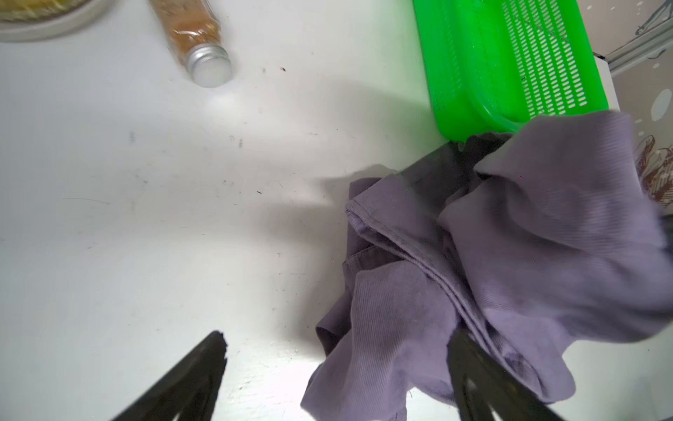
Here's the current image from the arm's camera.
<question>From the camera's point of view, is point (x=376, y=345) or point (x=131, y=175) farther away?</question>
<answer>point (x=131, y=175)</answer>
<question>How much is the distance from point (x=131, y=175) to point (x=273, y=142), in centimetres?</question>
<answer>13.8</answer>
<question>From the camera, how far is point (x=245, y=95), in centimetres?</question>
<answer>27.4</answer>
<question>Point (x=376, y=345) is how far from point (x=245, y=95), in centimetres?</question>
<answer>27.0</answer>
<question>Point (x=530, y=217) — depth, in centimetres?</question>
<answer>14.6</answer>
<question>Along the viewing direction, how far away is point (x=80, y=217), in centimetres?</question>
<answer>20.4</answer>
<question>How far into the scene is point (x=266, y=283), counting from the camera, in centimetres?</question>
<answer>23.9</answer>
